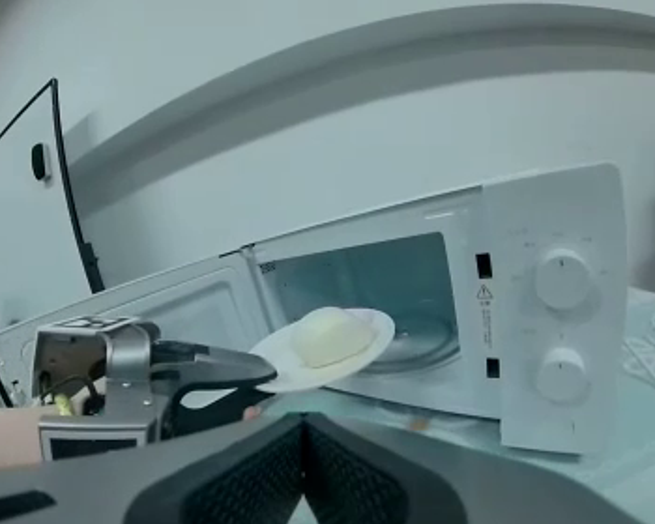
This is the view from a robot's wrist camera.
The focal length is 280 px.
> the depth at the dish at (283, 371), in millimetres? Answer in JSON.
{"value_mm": 243}
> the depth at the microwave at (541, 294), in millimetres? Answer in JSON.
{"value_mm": 183}
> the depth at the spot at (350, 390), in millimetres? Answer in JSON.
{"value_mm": 385}
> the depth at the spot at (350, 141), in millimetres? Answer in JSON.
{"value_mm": 818}
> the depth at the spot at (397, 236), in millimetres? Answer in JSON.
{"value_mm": 281}
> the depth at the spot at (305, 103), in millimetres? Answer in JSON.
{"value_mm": 812}
